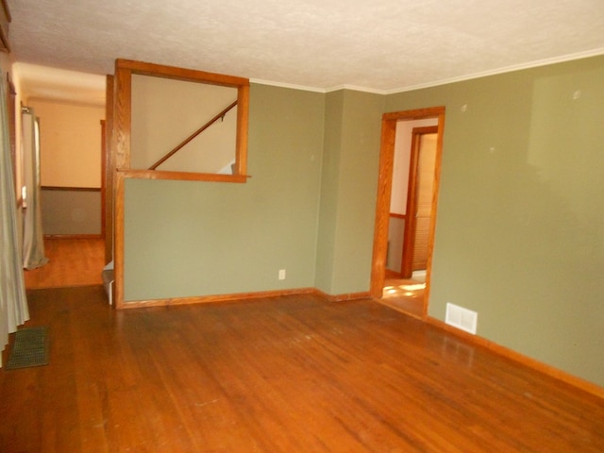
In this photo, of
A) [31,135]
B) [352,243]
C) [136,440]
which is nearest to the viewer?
[136,440]

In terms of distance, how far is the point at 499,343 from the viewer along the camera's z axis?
11.8 feet

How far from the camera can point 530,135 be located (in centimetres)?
337

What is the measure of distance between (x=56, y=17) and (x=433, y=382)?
3588 mm

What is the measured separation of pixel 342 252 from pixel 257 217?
1033 mm

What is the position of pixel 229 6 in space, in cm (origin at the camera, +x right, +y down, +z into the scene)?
(-42, -128, 248)

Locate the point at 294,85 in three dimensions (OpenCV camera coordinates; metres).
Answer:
(-0.08, -1.55, 4.70)

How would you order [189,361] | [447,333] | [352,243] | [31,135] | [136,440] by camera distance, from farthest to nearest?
[31,135], [352,243], [447,333], [189,361], [136,440]

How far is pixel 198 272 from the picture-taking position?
4512 millimetres

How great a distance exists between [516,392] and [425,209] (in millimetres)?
3595

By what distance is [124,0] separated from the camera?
252 centimetres

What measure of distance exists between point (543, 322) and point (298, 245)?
2608mm

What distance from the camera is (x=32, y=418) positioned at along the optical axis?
2.34m

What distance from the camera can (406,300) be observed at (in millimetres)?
5012

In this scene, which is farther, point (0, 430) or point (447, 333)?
point (447, 333)

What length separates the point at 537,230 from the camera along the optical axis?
333 centimetres

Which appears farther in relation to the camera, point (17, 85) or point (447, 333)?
point (17, 85)

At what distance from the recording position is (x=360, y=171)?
15.8ft

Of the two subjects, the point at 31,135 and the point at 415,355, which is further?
the point at 31,135

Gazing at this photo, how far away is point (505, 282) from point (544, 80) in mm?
1612

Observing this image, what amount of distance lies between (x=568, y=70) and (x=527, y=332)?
200 centimetres

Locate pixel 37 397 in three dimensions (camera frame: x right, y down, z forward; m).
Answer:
(-1.57, 1.02, 2.54)

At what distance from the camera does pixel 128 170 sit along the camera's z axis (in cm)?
407
